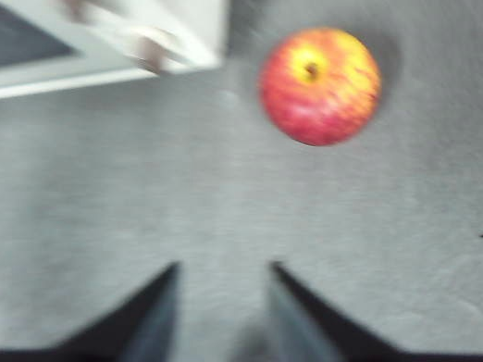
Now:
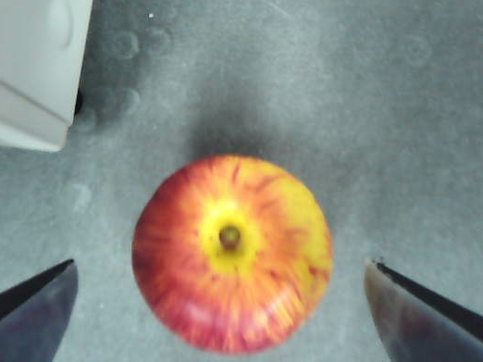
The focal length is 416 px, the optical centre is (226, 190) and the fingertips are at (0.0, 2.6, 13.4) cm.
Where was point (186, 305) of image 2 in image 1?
[289, 105]
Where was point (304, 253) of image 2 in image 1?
[351, 61]
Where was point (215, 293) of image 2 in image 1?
[304, 95]
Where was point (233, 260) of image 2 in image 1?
[314, 81]
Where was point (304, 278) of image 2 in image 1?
[353, 74]
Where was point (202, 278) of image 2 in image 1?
[296, 89]
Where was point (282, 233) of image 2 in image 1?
[337, 55]
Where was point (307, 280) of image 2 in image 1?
[355, 76]
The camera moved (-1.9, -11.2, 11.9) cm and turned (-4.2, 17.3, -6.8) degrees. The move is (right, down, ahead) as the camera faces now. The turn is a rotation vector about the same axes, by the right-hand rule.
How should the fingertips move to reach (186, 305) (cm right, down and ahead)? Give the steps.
Match in image 1: (289, 105)
Lens distortion: small
Corrected for the turn = (289, 105) rotated by (4.2, -17.3, 6.8) degrees = (174, 74)
Parallax in y = 74 - 305 = -231 px
Pixels from centre = 74 - 190 = -116 px
Depth = (focal length × move down - pixels from centre × move ahead) / parallax = (416 × (-11.2) - (-116) × 11.9) / (-231) = (-4659.2 - (-1380.4)) / (-231) = -3278.8 / (-231) = 14.2 cm
Right of the camera = (x - centre x) × depth / focal length = (186 - 226) × 14.2 / 416 = -1.4 cm
Down from the camera = (y - centre y) × depth / focal length = (305 - 190) × 14.2 / 416 = 3.9 cm
Offset = (right, down, depth) - fingertips = (-1.4, 3.9, 14.2) - (0.0, 2.6, 13.4) = (-1.4, 1.3, 0.8) cm
Is that point where the fingertips would close? maybe
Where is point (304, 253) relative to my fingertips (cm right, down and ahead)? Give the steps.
Match in image 1: (351, 61)
Lens distortion: small
Corrected for the turn = (351, 61) rotated by (4.2, -17.3, 6.8) degrees = (239, 42)
Parallax in y = 42 - 253 = -211 px
Pixels from centre = 42 - 190 = -148 px
Depth = (focal length × move down - pixels from centre × move ahead) / parallax = (416 × (-11.2) - (-148) × 11.9) / (-211) = (-4659.2 - (-1761.2)) / (-211) = -2898 / (-211) = 13.7 cm
Right of the camera = (x - centre x) × depth / focal length = (304 - 226) × 13.7 / 416 = 2.6 cm
Down from the camera = (y - centre y) × depth / focal length = (253 - 190) × 13.7 / 416 = 2.1 cm
Offset = (right, down, depth) - fingertips = (2.6, 2.1, 13.7) - (0.0, 2.6, 13.4) = (2.6, -0.5, 0.3) cm
Is that point where the fingertips would close? maybe
